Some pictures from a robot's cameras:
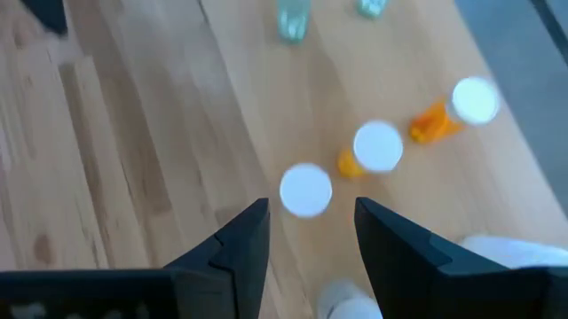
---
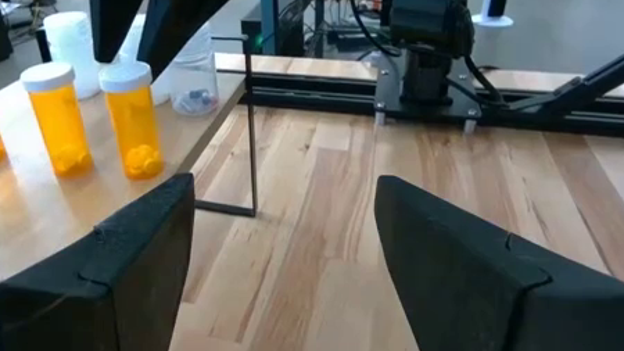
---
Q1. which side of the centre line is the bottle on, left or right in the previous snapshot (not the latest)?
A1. Right

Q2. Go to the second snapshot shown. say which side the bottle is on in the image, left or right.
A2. Left

